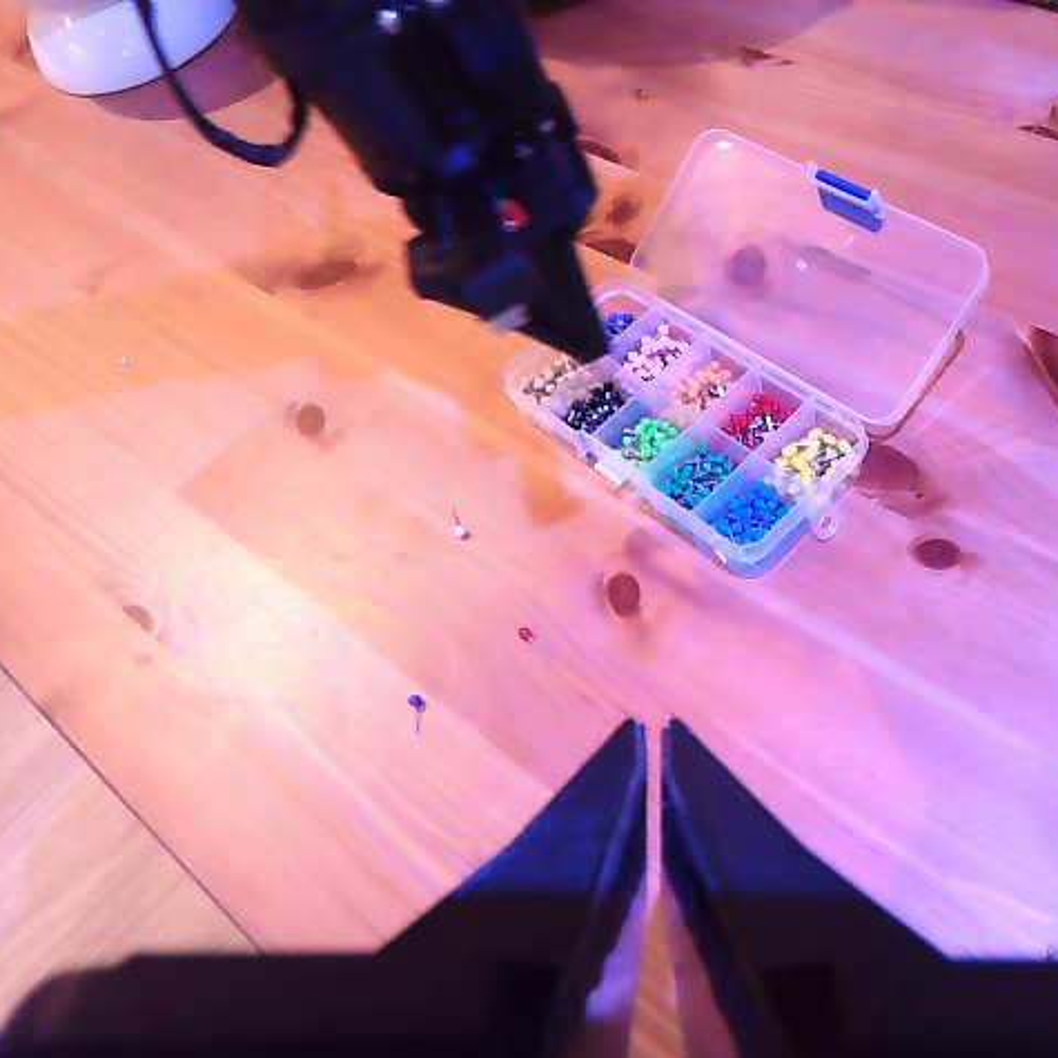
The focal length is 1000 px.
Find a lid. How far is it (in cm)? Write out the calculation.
Location: (836, 283)
Edges: (667, 197), (949, 350)
Size in pixels = sqrt((949 - 667)^2 + (350 - 197)^2) = 321 px
True size: about 12.3 cm
Depth = focal length * true size / size in pixels = 1000 * 12.3 / 321 = 38.3 cm
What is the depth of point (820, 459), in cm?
33.5
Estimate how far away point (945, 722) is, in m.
0.29
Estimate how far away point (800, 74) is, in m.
0.46
